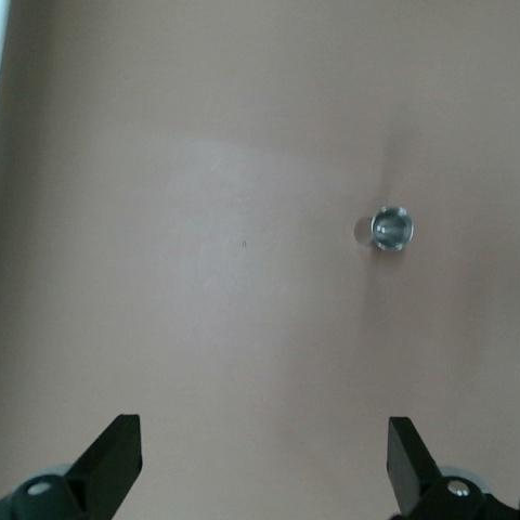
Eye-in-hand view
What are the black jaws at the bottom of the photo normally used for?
They are normally used for gripping and holding objects.
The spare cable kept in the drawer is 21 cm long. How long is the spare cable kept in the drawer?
21 cm
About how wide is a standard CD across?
About 12 cm
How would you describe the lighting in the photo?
Dim and soft, with faint shadows
Where does the spot at column 392, row 229 sit, left or right, with respect to the gripper? Answer in a sentence.
To grasp the spot at column 392, row 229, the jaws have to slide right.
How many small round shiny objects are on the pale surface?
There is one small round shiny object on the surface.
